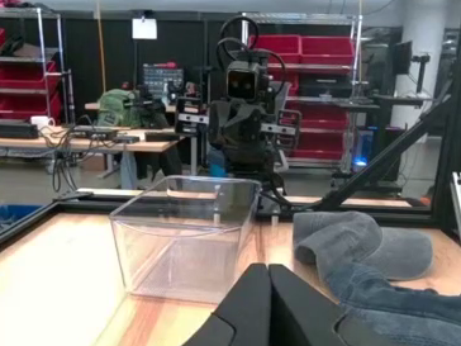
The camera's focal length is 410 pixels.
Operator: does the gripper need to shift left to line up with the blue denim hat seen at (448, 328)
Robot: No.
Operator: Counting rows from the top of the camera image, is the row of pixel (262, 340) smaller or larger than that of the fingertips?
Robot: The row number is larger for pixel (262, 340).
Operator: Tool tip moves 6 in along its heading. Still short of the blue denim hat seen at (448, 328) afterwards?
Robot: Yes.
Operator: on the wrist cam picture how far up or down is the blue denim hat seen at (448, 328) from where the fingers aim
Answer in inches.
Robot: The blue denim hat seen at (448, 328) is 6.4 in down.
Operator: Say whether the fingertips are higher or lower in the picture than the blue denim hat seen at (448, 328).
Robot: In the picture, the fingertips appear higher than the blue denim hat seen at (448, 328).
